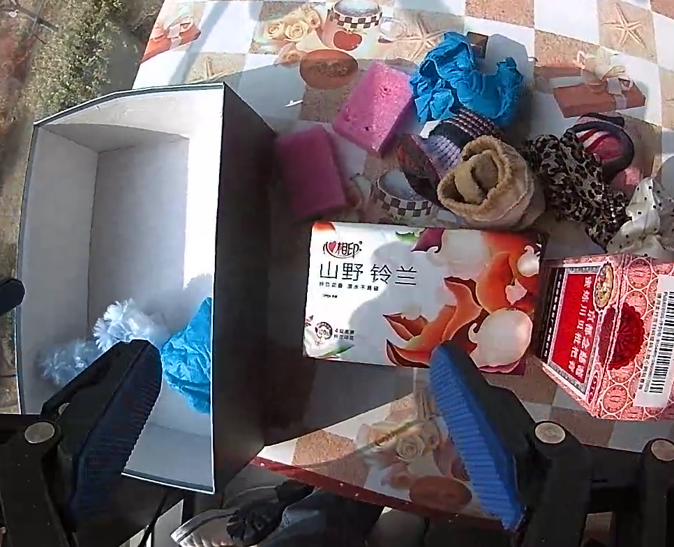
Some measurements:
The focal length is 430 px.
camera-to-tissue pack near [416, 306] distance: 0.267 metres
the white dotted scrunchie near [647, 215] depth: 0.231 metres
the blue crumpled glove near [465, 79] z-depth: 0.263 metres
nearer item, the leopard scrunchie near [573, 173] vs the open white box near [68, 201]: the leopard scrunchie
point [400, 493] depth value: 0.329 metres
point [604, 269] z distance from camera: 0.188 metres
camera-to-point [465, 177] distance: 0.249 metres
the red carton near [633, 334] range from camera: 0.164 metres
